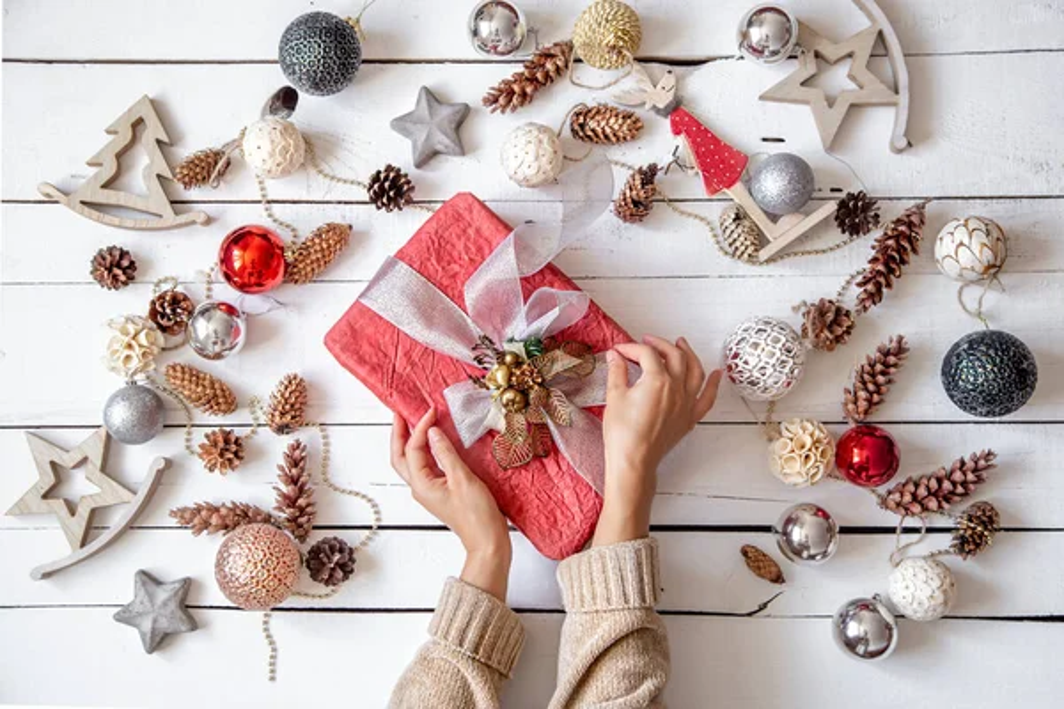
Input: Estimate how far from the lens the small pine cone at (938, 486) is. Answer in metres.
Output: 1.37 m
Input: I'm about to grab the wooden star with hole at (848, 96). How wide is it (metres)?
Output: 0.11 m
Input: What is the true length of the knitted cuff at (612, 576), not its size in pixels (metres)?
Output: 0.08 m
